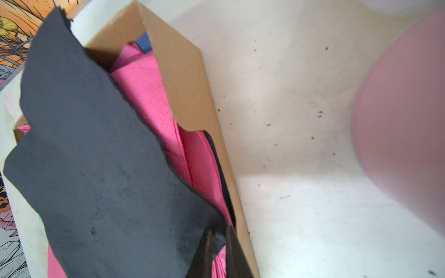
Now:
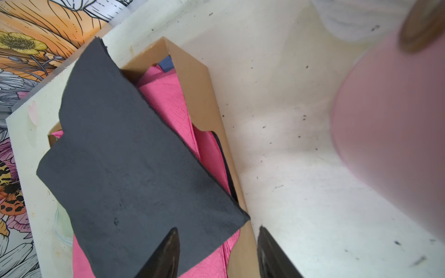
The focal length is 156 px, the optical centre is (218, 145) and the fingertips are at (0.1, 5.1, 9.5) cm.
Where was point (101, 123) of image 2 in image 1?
[69, 117]
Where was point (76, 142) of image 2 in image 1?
[45, 139]
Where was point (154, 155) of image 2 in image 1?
[132, 158]
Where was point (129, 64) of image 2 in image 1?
[95, 41]
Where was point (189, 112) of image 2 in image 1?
[171, 105]
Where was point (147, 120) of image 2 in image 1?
[122, 115]
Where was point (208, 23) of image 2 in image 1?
out of view
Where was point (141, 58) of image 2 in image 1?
[110, 32]
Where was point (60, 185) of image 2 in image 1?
[30, 188]
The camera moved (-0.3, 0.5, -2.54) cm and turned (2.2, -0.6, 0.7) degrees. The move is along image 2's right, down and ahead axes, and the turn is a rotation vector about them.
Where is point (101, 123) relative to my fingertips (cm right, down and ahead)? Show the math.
Match in image 1: (69, 117)
Lens distortion: small
Corrected for the turn = (69, 117) rotated by (-2.2, 0.6, -0.7) degrees = (73, 125)
Disparity in x = 73 - 101 = -28 px
Pixels from centre = 73 - 218 = -145 px
Depth = (focal length × move right - pixels from centre × move ahead) / disparity = (156 × (-0.3) - (-145) × (-2.54)) / (-28) = (-46.8 - 368.3) / (-28) = -415.1 / (-28) = 14.8 cm
Right of the camera = (x - centre x) × depth / focal length = (101 - 218) × 14.8 / 156 = -11.1 cm
Down from the camera = (y - centre y) × depth / focal length = (123 - 145) × 14.8 / 156 = -2.1 cm
From the fingertips = (right, down, depth) - fingertips = (-11.1, -2.1, 14.8) - (0.1, 5.1, 9.5) = (-11.2, -7.2, 5.3) cm
Would closing now pinch that exact spot? no
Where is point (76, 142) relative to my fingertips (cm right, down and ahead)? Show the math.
Match in image 1: (45, 139)
Lens distortion: small
Corrected for the turn = (45, 139) rotated by (-2.2, 0.6, -0.7) degrees = (49, 147)
Disparity in x = 49 - 76 = -27 px
Pixels from centre = 49 - 218 = -169 px
Depth = (focal length × move right - pixels from centre × move ahead) / disparity = (156 × (-0.3) - (-169) × (-2.54)) / (-27) = (-46.8 - 429.26) / (-27) = -476.06 / (-27) = 17.6 cm
Right of the camera = (x - centre x) × depth / focal length = (76 - 218) × 17.6 / 156 = -16.0 cm
Down from the camera = (y - centre y) × depth / focal length = (142 - 145) × 17.6 / 156 = -0.3 cm
From the fingertips = (right, down, depth) - fingertips = (-16.0, -0.3, 17.6) - (0.1, 5.1, 9.5) = (-16.1, -5.4, 8.1) cm
Would closing now pinch that exact spot? no
